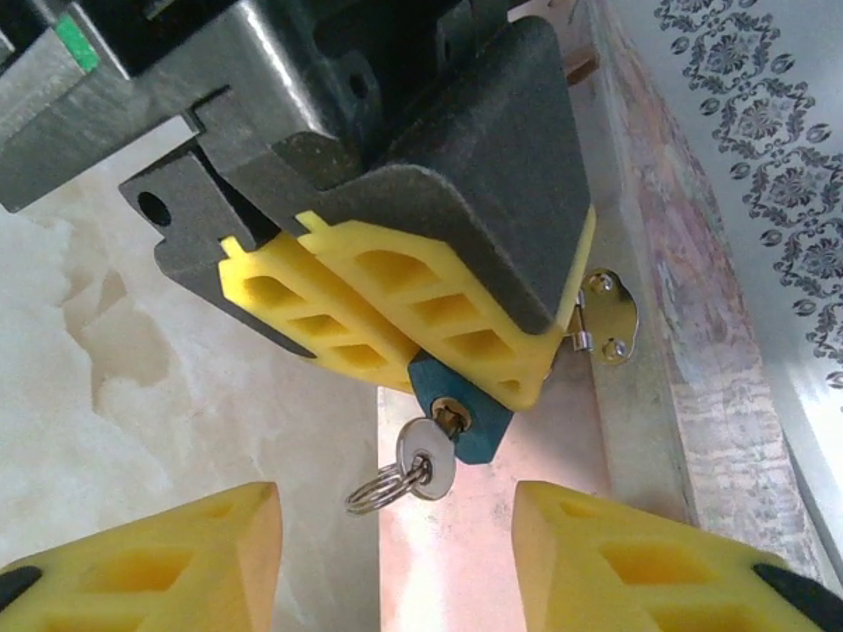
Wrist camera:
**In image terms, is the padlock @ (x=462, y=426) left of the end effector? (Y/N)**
N

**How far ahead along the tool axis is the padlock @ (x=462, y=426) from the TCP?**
15 mm

